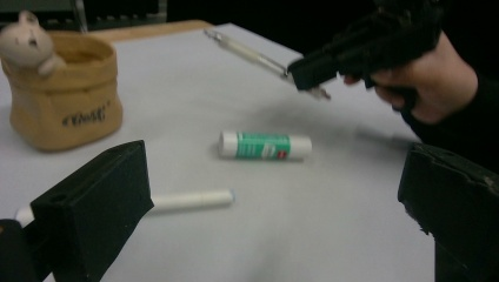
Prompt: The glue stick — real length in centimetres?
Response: around 9.7 cm

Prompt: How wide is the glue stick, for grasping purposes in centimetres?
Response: I'd say 2.5 cm.

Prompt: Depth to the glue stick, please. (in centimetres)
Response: That's 25.1 cm.

